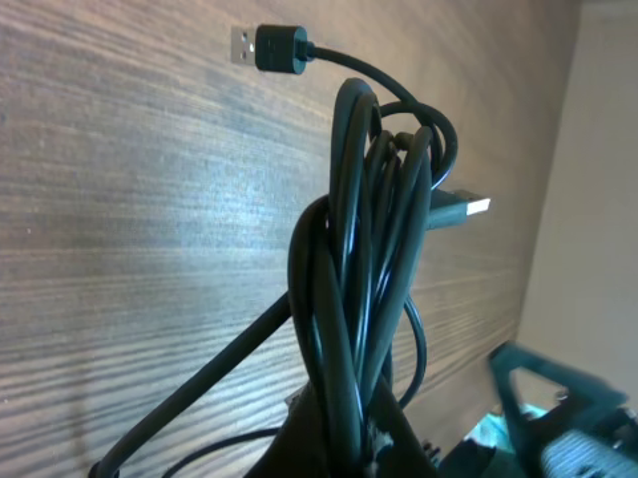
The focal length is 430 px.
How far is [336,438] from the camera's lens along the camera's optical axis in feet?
0.226

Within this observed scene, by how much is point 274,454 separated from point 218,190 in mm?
190

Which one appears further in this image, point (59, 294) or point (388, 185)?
point (59, 294)

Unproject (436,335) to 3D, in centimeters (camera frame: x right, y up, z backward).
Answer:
(14.2, -11.6, -50.9)

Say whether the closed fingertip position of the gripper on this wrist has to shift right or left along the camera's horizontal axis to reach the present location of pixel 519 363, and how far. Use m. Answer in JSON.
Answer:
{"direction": "right", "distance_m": 0.097}

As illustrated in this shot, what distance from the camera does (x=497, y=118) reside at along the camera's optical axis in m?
0.529

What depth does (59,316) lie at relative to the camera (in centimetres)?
18.6

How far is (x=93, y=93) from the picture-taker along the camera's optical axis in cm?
18.0

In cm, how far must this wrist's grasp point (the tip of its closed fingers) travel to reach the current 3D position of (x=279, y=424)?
24.1

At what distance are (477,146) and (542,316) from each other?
1.602 feet

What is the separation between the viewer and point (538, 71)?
2.063 ft

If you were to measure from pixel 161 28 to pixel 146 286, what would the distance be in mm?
118

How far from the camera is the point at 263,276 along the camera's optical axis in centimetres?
27.2

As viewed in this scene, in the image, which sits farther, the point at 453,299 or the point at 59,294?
the point at 453,299

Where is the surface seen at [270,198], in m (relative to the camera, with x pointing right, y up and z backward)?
(-0.029, 0.025, -0.264)

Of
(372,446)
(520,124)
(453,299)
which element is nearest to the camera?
(372,446)

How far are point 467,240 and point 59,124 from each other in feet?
1.503

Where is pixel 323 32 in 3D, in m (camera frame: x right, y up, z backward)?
(0.003, 0.130, -0.271)

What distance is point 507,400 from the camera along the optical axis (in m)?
0.219

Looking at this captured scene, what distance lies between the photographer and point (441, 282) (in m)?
0.493

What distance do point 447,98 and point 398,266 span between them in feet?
1.241

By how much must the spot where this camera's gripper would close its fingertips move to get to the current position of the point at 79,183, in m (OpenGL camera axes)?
(-0.104, 0.057, -0.088)

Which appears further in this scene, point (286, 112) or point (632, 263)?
point (632, 263)

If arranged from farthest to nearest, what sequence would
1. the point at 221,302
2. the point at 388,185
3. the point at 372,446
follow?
the point at 221,302 > the point at 388,185 > the point at 372,446

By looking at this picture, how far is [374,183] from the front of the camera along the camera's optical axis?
0.085 metres

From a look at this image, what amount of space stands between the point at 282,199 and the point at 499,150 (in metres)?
0.397

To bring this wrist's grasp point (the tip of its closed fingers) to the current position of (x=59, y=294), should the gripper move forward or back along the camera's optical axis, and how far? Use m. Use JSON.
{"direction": "forward", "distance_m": 0.090}
